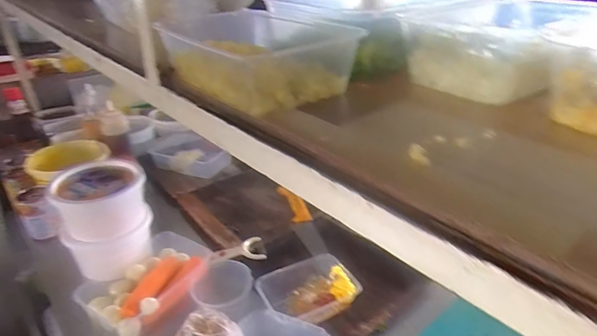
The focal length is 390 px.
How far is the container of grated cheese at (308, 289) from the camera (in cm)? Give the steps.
Edges: (268, 308), (353, 275)
Actual size ≈ 17.3 cm
Size in pixels = √((353 − 268)² + (308 − 275)²) = 91 px
Depth = focal length × actual size ÷ size in pixels = 390 × 17.3 ÷ 91 = 74.1 cm
